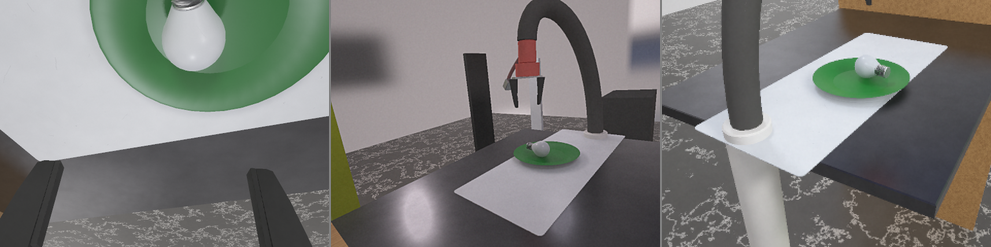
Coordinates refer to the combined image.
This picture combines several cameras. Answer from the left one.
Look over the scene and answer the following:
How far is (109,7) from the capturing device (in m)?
0.237

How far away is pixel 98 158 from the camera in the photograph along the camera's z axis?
449 mm

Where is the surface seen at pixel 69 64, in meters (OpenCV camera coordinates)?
(-0.104, -0.065, 0.303)

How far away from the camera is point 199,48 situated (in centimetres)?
21.3

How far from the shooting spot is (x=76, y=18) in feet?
0.857

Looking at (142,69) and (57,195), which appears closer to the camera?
(142,69)

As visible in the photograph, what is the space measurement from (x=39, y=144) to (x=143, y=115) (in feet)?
0.587

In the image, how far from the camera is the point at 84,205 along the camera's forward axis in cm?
59.3

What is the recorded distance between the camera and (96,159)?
452 millimetres

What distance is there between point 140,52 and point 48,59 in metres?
0.105

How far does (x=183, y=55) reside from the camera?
0.715 feet

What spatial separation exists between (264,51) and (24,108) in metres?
0.301

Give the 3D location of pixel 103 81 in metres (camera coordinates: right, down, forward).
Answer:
(-0.070, -0.049, 0.319)

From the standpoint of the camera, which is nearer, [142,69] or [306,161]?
[142,69]

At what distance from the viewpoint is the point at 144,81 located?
29.8 cm

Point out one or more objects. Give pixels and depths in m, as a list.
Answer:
- bulb (192,29): 0.208 m
- plate (252,55): 0.279 m

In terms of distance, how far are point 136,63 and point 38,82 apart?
0.421ft

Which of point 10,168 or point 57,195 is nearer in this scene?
point 10,168
